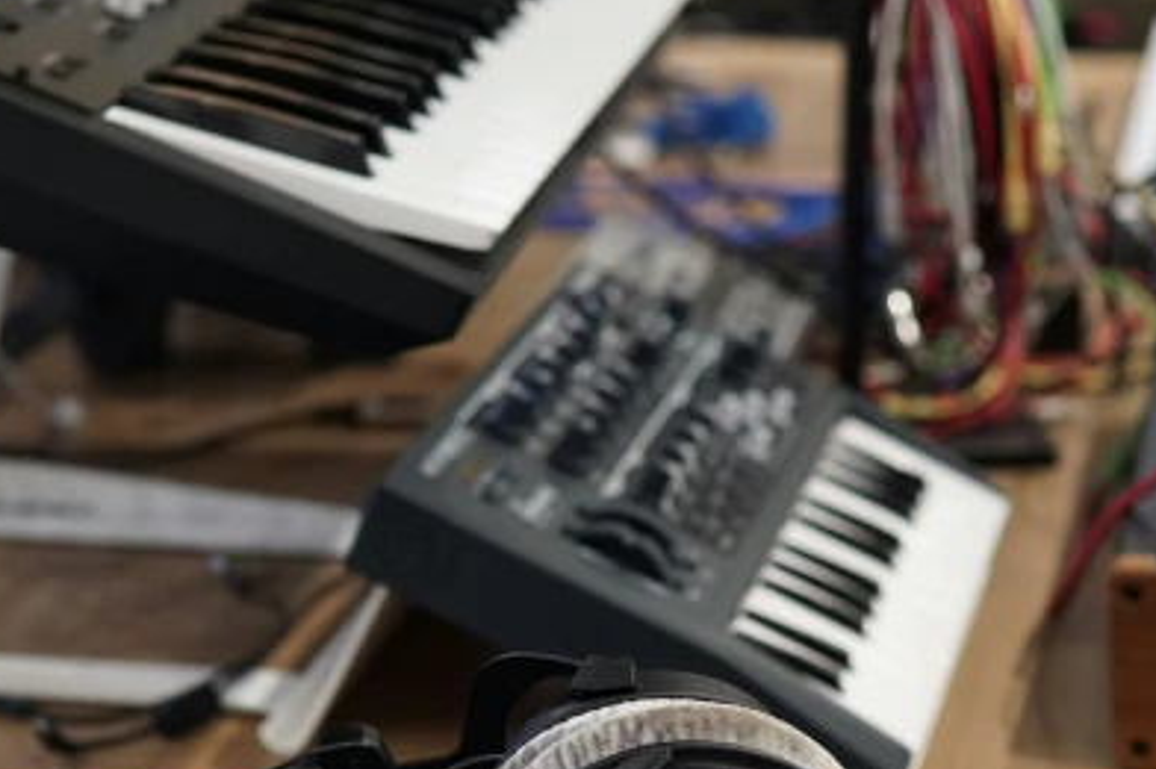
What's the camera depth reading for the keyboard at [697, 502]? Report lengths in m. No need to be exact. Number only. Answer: 1.5
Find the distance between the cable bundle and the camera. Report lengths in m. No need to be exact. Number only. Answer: 1.7
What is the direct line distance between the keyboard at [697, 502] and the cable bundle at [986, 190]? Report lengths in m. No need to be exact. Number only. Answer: 0.3
